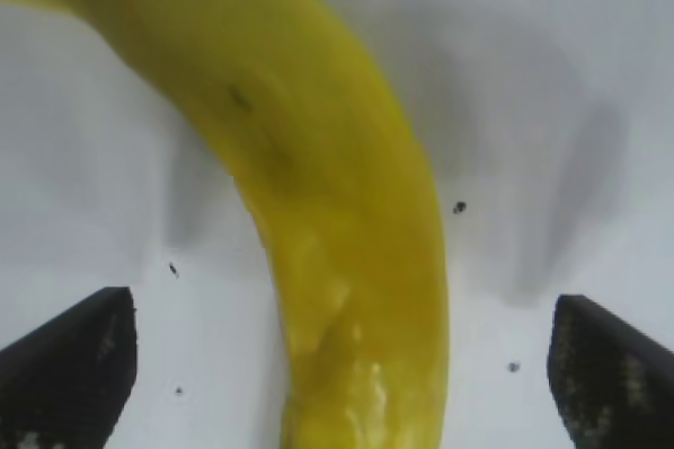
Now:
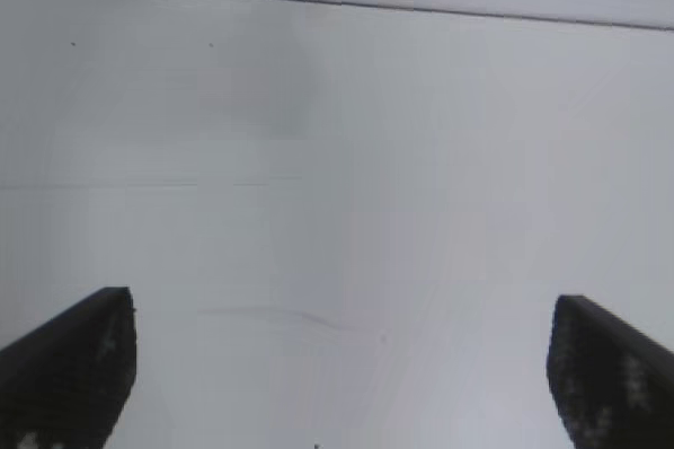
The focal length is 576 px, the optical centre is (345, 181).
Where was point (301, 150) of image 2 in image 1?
out of view
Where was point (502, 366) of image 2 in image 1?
out of view
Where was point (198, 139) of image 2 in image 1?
out of view
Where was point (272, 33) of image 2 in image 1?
out of view
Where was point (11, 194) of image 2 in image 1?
out of view
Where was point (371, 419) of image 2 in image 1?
[565, 141]
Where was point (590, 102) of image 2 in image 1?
out of view
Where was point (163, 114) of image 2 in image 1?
out of view
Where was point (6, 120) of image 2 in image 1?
out of view
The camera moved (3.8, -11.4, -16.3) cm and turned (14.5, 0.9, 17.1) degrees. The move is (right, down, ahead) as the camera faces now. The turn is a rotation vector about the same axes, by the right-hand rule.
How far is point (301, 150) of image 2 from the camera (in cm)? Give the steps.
Same point in image 1: out of view, so can't triangulate
Depth ~ 31.5 cm
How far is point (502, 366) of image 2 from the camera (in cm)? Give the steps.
Same point in image 1: out of view, so can't triangulate
Depth ~ 31.0 cm
